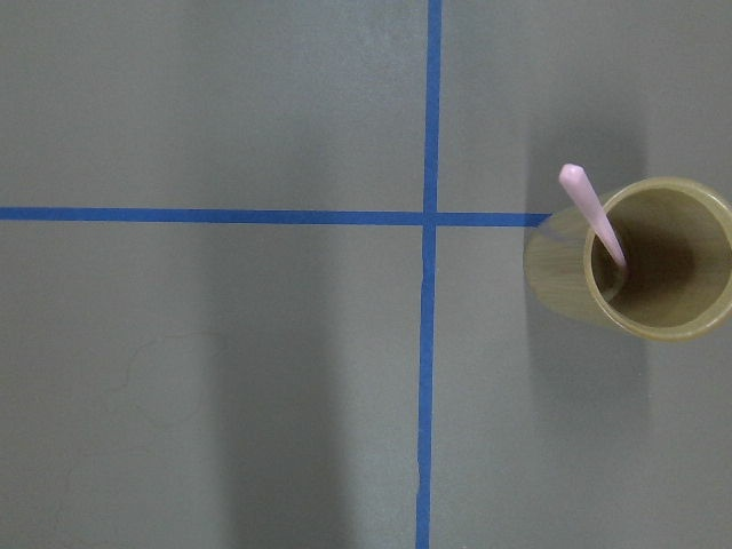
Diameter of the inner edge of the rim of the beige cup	7.3 centimeters
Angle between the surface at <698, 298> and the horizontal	90 degrees
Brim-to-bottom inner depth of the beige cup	12.2 centimeters
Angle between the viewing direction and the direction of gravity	3 degrees
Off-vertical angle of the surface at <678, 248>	0 degrees
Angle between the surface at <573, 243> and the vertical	0 degrees
